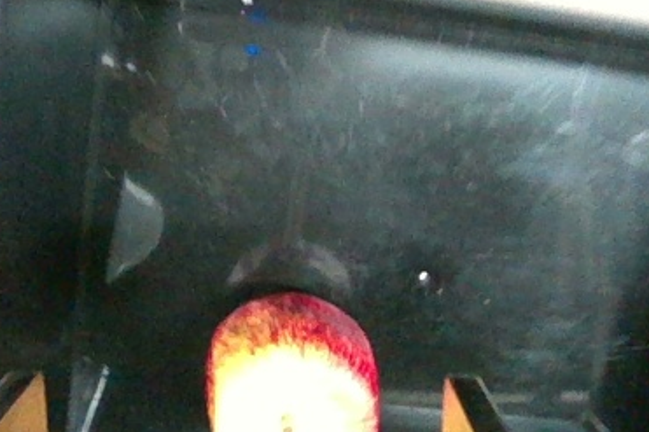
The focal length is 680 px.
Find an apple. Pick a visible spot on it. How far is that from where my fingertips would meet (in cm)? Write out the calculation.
Where the fingertips would meet: pixel (244, 412), depth: about 16.4 cm
Apple: pixel (291, 392), depth: about 24.0 cm
Ahead = object depth - fingertip depth = 24.0 - 16.4 = 7.6 cm
Right of the fingertips: about 1.2 cm
Down from the fingertips: about 2.2 cm
Total distance = sqrt(ahead^2 + right^2 + down^2) = sqrt(7.6^2 + 1.2^2 + 2.2^2) = 8.0 cm
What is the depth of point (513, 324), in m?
0.31
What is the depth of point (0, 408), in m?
0.13
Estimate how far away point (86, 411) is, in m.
0.31
